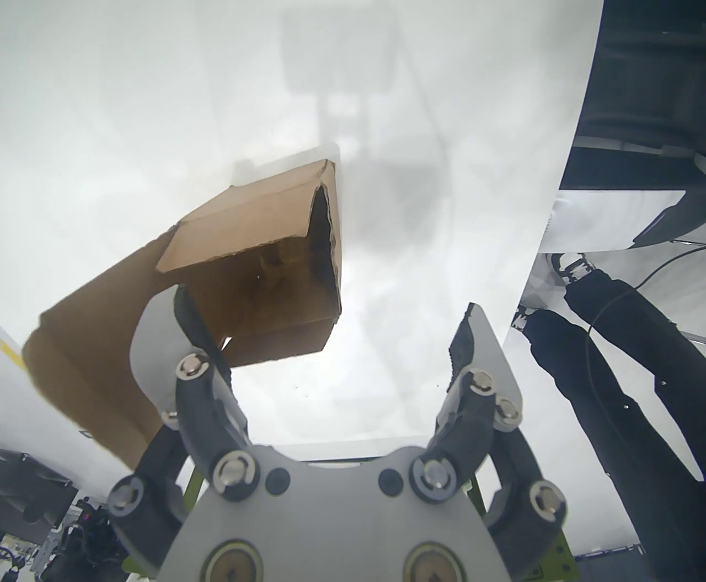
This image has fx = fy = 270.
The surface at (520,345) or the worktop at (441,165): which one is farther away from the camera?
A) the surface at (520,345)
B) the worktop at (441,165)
A) the surface at (520,345)
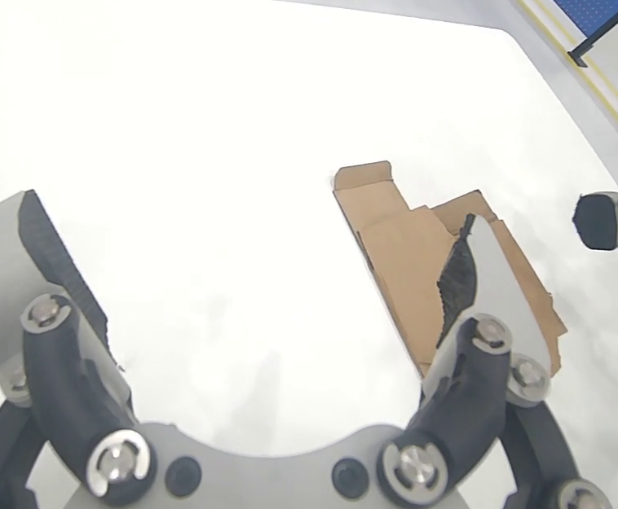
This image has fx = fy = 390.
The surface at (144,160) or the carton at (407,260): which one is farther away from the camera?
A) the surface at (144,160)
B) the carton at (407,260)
B) the carton at (407,260)
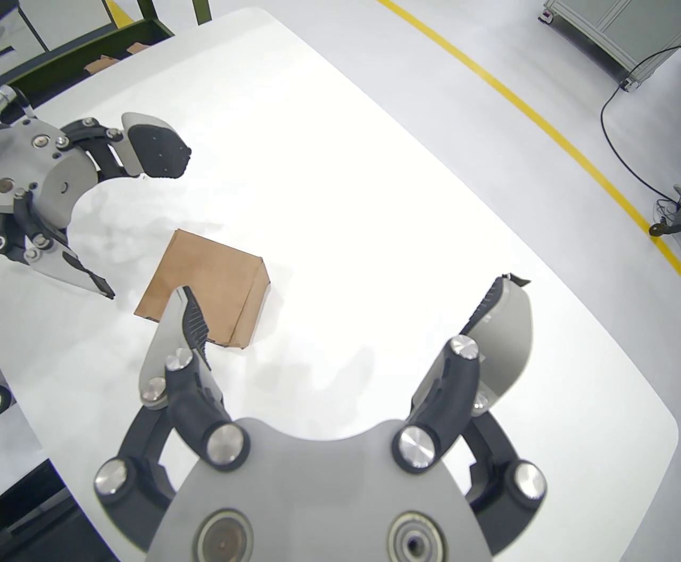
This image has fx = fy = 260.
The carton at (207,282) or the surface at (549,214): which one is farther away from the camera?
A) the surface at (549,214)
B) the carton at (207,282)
A) the surface at (549,214)
